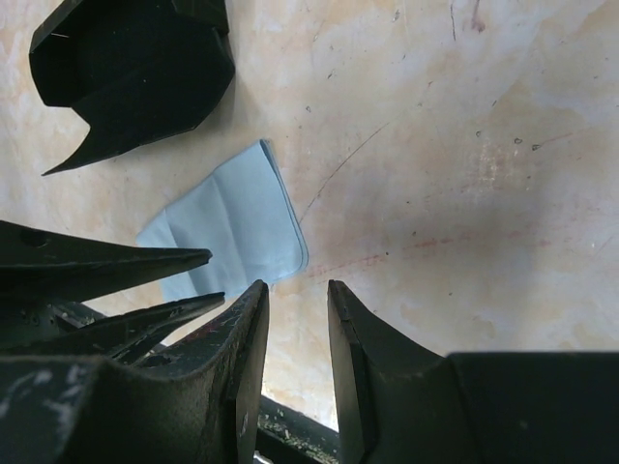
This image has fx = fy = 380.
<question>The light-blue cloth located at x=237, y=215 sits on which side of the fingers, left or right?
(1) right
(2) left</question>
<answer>2</answer>
